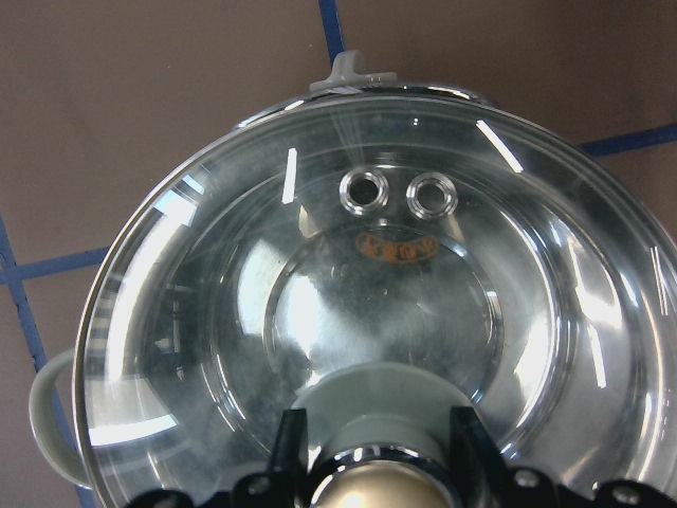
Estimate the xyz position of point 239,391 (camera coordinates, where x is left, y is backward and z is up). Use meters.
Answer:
(0.054, -0.251, -0.072)

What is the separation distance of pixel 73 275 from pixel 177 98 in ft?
0.442

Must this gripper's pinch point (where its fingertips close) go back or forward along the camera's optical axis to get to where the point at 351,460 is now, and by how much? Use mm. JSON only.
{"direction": "back", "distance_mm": 21}

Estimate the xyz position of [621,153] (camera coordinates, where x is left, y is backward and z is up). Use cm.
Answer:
(-17.0, -30.1, 6.0)

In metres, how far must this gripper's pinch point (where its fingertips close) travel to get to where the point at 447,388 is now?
0.028

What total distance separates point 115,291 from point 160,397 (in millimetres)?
55

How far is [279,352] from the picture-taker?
25.9cm

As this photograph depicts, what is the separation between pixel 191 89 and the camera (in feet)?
0.981

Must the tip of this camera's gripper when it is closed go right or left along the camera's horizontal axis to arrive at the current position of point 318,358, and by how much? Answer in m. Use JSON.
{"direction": "left", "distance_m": 0.025}

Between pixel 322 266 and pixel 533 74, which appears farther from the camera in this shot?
pixel 533 74

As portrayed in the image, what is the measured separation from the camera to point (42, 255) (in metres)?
0.318

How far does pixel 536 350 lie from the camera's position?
24.1cm

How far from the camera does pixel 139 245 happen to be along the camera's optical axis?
0.193 metres

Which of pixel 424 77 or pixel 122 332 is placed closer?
pixel 122 332

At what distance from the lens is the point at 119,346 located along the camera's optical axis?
7.96 inches

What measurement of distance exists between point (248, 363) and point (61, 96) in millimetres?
204

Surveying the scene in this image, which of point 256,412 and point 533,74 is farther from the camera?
point 533,74

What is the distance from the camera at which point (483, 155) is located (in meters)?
0.194

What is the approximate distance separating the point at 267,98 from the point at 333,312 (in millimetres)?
139

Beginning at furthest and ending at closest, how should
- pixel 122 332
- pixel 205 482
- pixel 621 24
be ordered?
pixel 621 24, pixel 205 482, pixel 122 332

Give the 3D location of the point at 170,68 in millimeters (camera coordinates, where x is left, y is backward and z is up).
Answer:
(106, -297, 111)

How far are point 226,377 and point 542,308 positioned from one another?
0.159m

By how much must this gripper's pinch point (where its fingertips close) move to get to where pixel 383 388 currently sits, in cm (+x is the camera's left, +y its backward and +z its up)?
(-0.2, -0.6, 1.3)

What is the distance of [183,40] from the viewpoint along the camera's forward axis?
294 mm

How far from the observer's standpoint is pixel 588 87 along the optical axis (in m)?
0.295

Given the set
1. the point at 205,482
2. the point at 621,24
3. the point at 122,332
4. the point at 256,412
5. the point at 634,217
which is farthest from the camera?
the point at 621,24

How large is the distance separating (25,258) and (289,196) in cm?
21.3
